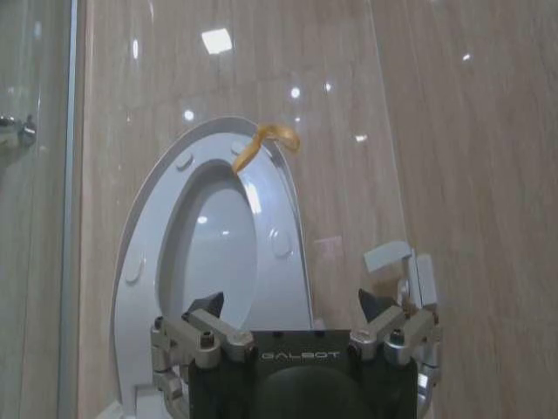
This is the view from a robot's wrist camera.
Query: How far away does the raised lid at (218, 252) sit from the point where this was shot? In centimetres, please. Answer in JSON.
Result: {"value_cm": 60.9}
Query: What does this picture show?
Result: A robot gripper is in front of a white toilet seat in a room with shiny beige-brown surfaces, with a curved orange-brown item near the top of the seat.
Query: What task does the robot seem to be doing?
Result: It seems to be working at a toilet, possibly to clean it or deal with the item on the seat.
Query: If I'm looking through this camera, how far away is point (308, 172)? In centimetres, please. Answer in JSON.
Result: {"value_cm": 90.9}
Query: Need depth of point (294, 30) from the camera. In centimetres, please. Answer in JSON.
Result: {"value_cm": 99.4}
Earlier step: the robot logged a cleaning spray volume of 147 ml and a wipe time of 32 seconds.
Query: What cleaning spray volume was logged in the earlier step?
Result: The logged cleaning spray volume was 147 ml.
